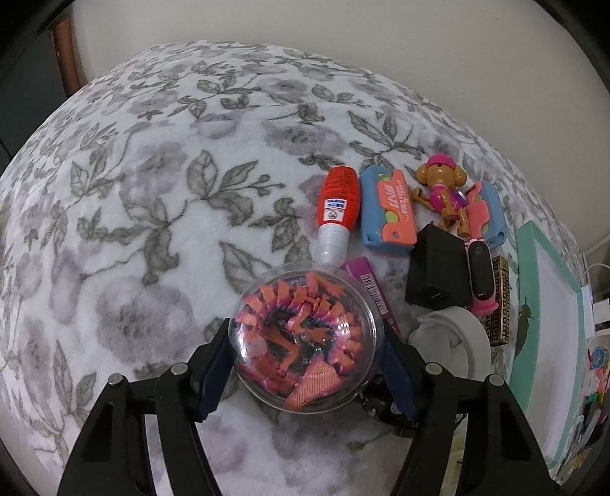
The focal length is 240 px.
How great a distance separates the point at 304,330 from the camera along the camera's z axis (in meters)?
0.101

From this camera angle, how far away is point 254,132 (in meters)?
0.181

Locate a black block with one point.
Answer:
(437, 269)

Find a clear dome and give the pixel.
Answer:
(305,340)

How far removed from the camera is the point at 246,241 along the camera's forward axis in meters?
0.144

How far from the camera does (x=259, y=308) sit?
0.329 ft

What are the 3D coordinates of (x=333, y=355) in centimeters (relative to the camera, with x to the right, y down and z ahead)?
(1.3, 4.0, 9.6)

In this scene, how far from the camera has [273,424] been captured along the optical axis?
105 millimetres

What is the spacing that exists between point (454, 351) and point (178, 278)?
0.194 metres

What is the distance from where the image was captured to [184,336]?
0.379ft

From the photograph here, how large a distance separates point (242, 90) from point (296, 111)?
0.082 m

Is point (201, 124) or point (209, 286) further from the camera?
point (201, 124)

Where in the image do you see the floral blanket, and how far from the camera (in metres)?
[153, 191], 0.146 metres

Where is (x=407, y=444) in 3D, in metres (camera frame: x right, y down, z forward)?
(0.067, 0.118, 0.107)

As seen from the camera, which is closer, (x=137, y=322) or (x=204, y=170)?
(x=137, y=322)

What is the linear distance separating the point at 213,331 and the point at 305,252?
7.3 cm

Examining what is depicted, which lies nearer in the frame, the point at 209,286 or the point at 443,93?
the point at 209,286

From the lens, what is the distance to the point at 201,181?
0.156 m

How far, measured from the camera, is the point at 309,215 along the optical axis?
0.521 ft

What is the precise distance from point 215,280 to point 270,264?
34 millimetres
